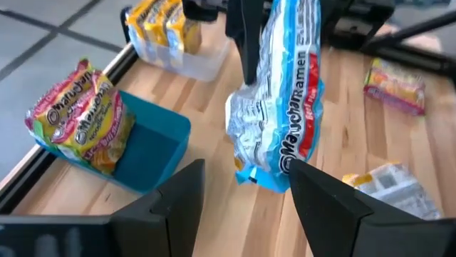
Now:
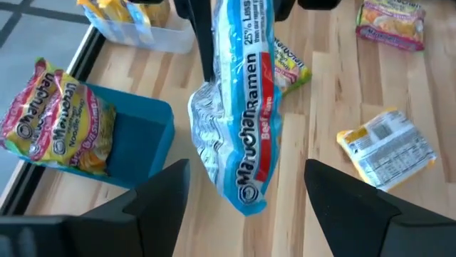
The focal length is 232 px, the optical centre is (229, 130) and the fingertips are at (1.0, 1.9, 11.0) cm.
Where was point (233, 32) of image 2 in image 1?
[287, 36]
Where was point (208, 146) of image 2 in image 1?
[252, 126]
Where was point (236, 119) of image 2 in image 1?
[285, 100]
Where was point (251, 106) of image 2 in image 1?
[297, 94]
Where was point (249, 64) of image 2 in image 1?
[299, 59]
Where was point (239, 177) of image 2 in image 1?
[283, 147]
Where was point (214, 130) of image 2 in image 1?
[259, 113]
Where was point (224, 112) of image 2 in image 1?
[270, 97]
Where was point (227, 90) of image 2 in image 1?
[276, 79]
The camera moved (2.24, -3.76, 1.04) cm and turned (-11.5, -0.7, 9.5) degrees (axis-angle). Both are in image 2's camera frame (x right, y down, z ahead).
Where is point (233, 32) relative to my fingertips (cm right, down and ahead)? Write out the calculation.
Same point in image 1: (287, 36)
Lens distortion: small
Without the rotation = (287, 36) rotated by (11.5, 0.7, -9.5) degrees = (275, -34)
Disparity in y = -34 − 32 = -66 px
Pixels from centre = -34 − 130 = -164 px
Depth = (focal length × move down − pixels from centre × move ahead) ÷ disparity = (232 × (-3.76) − (-164) × 1.04) ÷ (-66) = (-872.32 − (-170.56)) ÷ (-66) = -701.76 ÷ (-66) = 10.6 cm
Right of the camera = (x − centre x) × depth ÷ focal length = (233 − 229) × 10.6 ÷ 232 = 0.2 cm
Down from the camera = (y − centre y) × depth ÷ focal length = (32 − 130) × 10.6 ÷ 232 = -4.5 cm
From the fingertips = (right, down, depth) − fingertips = (0.2, -4.5, 10.6) − (1.0, 1.9, 11.0) = (-0.8, -6.4, -0.4) cm
Would the fingertips close on that exact spot? no
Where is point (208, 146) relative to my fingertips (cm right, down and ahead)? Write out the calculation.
Same point in image 1: (252, 126)
Lens distortion: small
Without the rotation = (252, 126) rotated by (11.5, 0.7, -9.5) degrees = (251, 75)
Disparity in y = 75 − 146 = -71 px
Pixels from centre = 75 − 130 = -55 px
Depth = (focal length × move down − pixels from centre × move ahead) ÷ disparity = (232 × (-3.76) − (-55) × 1.04) ÷ (-71) = (-872.32 − (-57.2)) ÷ (-71) = -815.12 ÷ (-71) = 11.5 cm
Right of the camera = (x − centre x) × depth ÷ focal length = (208 − 229) × 11.5 ÷ 232 = -1.0 cm
Down from the camera = (y − centre y) × depth ÷ focal length = (146 − 130) × 11.5 ÷ 232 = 0.8 cm
From the fingertips = (right, down, depth) − fingertips = (-1.0, 0.8, 11.5) − (1.0, 1.9, 11.0) = (-2.0, -1.1, 0.5) cm
Would the fingertips close on that exact spot? maybe
